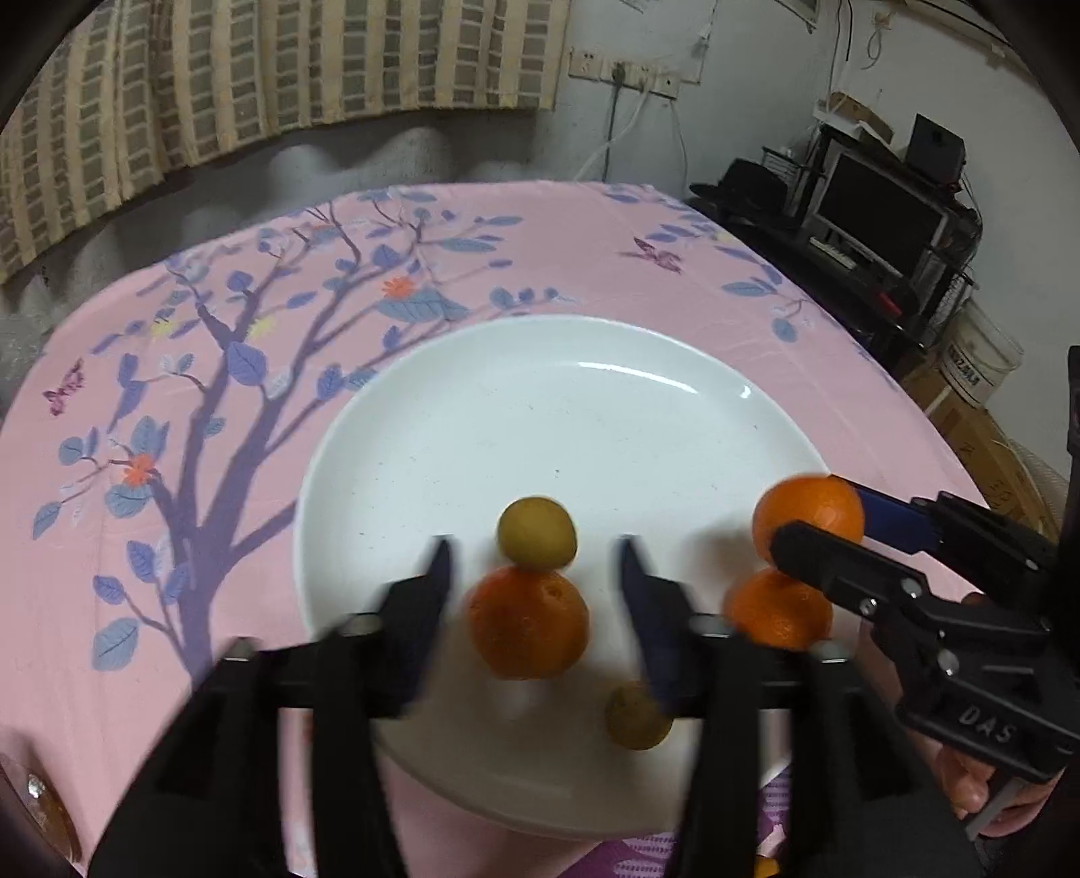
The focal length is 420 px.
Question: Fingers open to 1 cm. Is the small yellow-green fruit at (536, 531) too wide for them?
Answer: Yes.

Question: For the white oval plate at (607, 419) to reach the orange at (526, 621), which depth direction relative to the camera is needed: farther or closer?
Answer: Closer.

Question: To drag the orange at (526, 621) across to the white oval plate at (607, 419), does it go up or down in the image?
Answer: Up.

